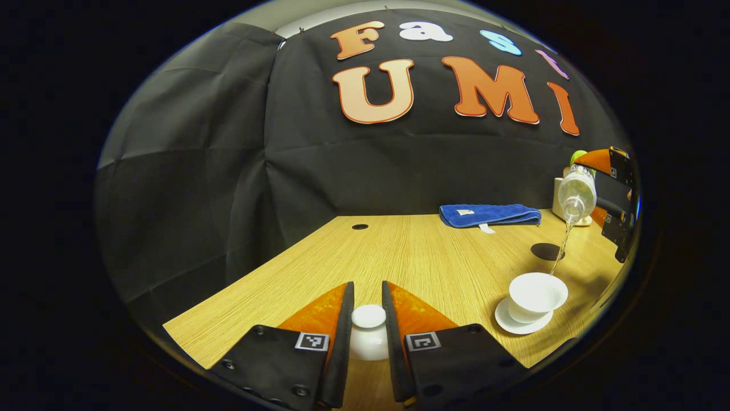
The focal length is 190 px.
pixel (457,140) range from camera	20.6 inches
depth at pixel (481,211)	20.1 inches
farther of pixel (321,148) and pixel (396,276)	pixel (321,148)
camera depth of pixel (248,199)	21.2 inches
